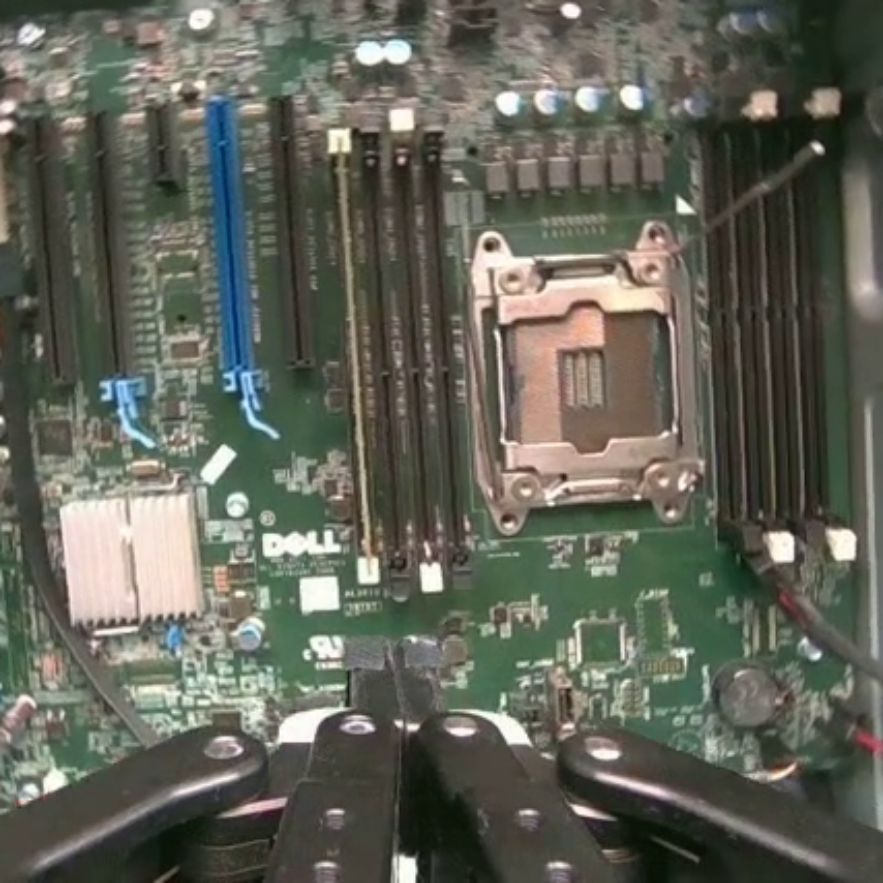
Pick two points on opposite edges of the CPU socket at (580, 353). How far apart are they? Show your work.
Physical span ≈ 8.3 cm
Edges: (575, 255), (590, 501)
Span in pixels = √((590 - 575)² + (501 - 255)²) = 246 px
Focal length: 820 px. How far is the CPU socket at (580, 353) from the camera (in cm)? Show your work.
Depth = focal length · physical span / span in pixels = 820 · 8.3 / 246 = 27.7 cm
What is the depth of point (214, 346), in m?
0.280
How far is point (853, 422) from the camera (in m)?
0.277
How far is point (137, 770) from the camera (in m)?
0.093
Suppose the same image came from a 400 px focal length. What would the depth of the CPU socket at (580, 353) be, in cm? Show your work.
Depth = focal length · physical span / span in pixels = 400 · 8.3 / 246 = 13.5 cm
